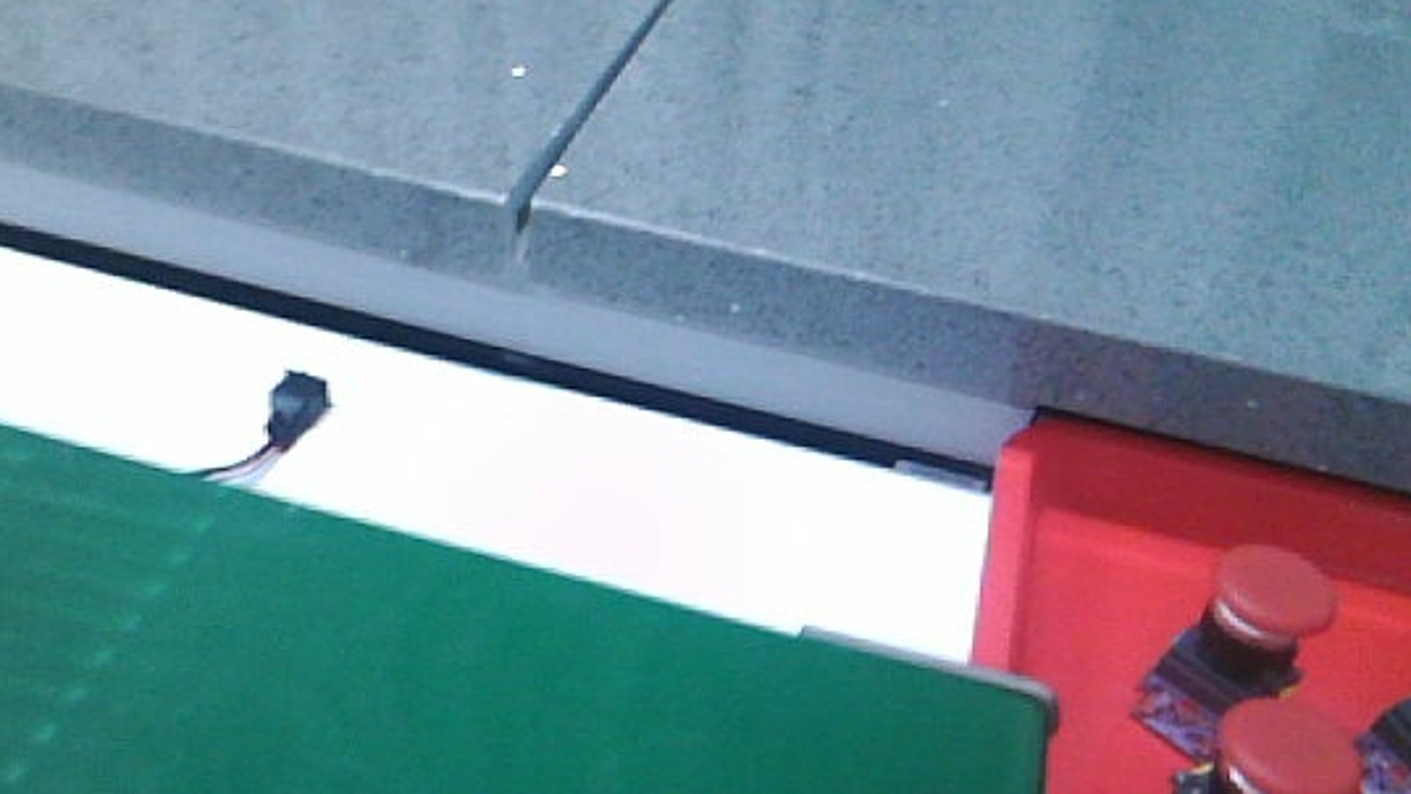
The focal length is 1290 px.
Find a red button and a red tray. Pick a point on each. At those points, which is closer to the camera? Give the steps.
Red button: pixel (1291, 763), depth ≈ 36.4 cm
Red tray: pixel (1110, 527), depth ≈ 54.0 cm
Compare the depths: 36.4 < 54.0
Closer: red button
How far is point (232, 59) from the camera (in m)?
0.598
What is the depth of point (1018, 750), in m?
0.374
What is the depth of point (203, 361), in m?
0.600
